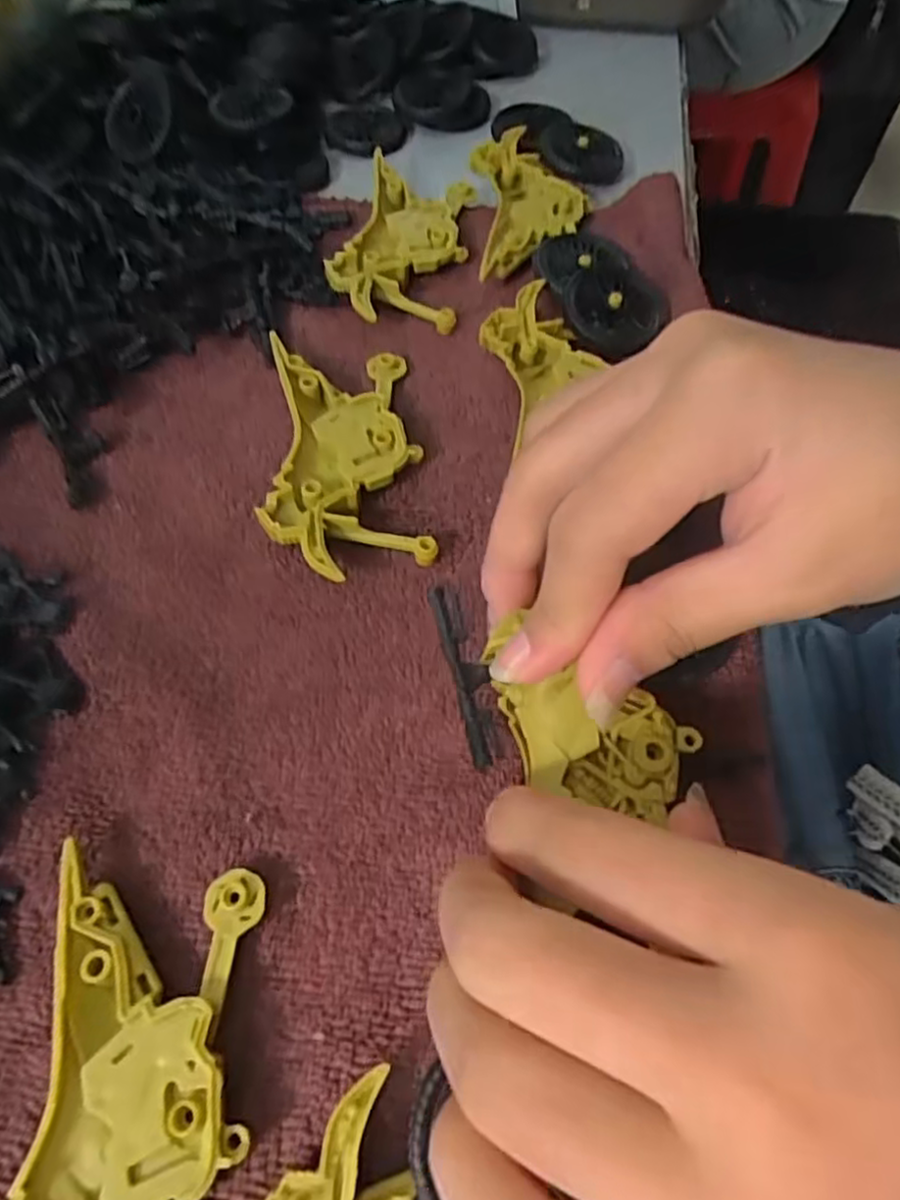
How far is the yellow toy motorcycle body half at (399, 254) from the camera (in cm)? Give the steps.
Edges: (462, 182), (411, 316)
True size ≈ 5.8 cm
Size in pixels = √((462 - 411)² + (316 - 182)²) = 143 px
Focal length ≈ 700 px
Distance from the camera = focal length × true size / size in pixels = 700 × 5.8 / 143 = 28.4 cm
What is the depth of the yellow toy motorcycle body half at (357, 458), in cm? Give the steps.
Edges: (272, 334), (429, 565)
True size ≈ 9.1 cm
Size in pixels = √((429 - 272)² + (565 - 334)²) = 279 px
Distance from the camera = focal length × true size / size in pixels = 700 × 9.1 / 279 = 22.8 cm
